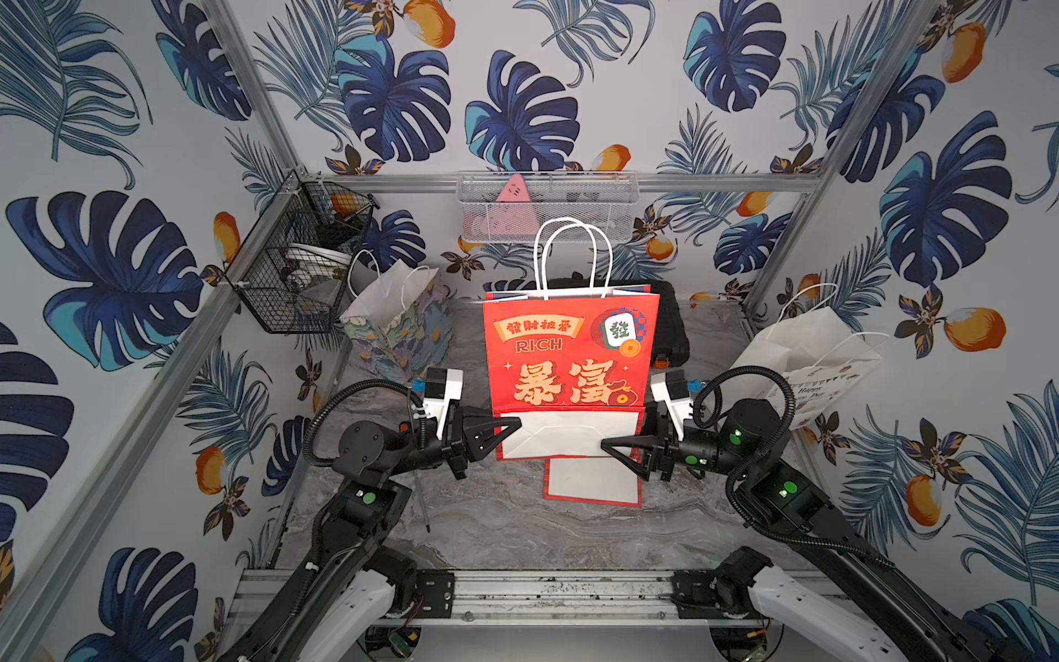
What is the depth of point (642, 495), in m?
0.882
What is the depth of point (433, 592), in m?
0.753
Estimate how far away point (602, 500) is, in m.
0.877
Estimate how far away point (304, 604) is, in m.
0.452
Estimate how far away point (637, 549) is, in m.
0.817
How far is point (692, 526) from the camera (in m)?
0.847
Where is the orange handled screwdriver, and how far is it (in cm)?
(417, 479), 90.6 cm
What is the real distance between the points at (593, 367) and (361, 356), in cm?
61.9
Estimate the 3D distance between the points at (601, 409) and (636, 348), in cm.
10.2
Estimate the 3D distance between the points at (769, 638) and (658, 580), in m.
0.196
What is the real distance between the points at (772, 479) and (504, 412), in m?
0.362
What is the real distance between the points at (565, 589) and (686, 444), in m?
0.405
